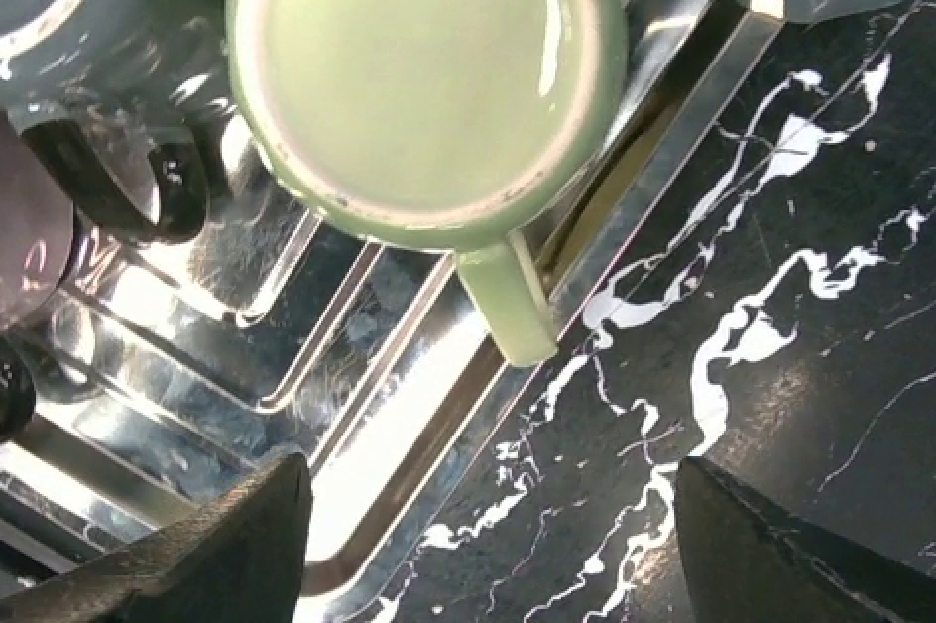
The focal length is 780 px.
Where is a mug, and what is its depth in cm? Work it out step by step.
Location: (427, 34)
Edges: (248, 123), (607, 123)
Apparent size = 607 - 248 = 359 px
Real size ≈ 7.2 cm
Depth = focal length * real size / apparent size = 780 * 7.2 / 359 = 15.6 cm
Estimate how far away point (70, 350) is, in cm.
26.3
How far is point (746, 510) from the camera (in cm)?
10.7
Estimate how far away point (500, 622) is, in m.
0.29
